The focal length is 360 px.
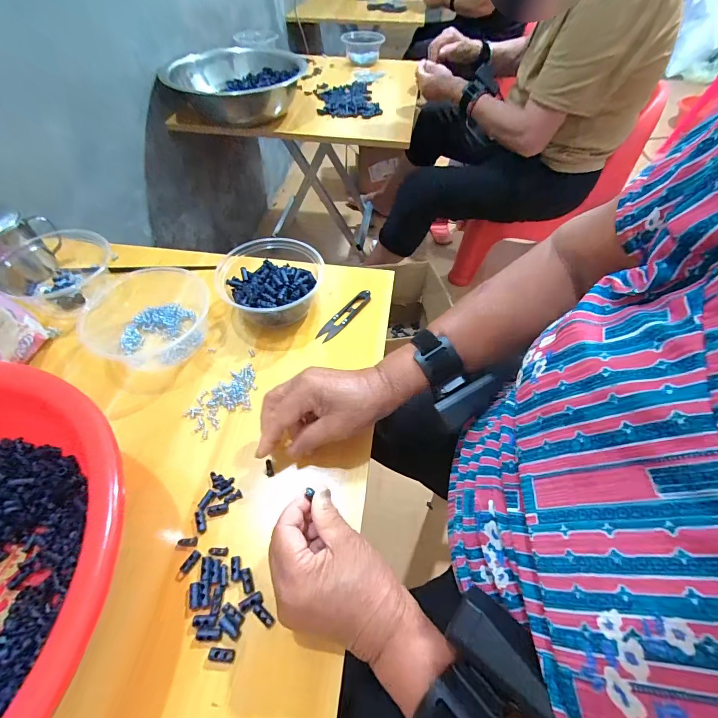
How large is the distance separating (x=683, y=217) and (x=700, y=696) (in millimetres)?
201

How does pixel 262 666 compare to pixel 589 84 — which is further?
pixel 589 84

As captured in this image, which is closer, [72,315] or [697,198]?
[697,198]

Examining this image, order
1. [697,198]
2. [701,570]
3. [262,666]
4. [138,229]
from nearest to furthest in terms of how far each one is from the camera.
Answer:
[701,570], [697,198], [262,666], [138,229]

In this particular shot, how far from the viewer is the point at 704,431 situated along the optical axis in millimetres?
146

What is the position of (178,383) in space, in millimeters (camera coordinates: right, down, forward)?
(-213, 29, 421)

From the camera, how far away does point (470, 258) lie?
1148 millimetres

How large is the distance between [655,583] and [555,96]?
0.905 meters

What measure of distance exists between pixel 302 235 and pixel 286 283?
1129mm

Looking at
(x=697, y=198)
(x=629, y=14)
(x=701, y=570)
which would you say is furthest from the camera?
(x=629, y=14)

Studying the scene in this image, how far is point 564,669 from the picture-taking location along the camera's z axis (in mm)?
177

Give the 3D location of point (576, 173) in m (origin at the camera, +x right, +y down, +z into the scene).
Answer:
(0.538, -0.459, 0.881)

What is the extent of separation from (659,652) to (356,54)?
1390 millimetres

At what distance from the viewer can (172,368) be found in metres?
0.430

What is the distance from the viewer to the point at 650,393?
0.166 metres

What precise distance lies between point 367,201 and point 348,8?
72.9cm

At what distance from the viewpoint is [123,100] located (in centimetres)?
99.5

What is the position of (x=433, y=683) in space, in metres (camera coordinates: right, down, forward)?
(0.045, 0.199, 0.218)

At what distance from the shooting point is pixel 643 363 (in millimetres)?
178

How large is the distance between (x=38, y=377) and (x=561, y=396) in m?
0.394

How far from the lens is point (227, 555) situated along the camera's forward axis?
12.39 inches

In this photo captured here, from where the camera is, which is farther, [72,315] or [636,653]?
[72,315]

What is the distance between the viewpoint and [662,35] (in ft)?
2.229
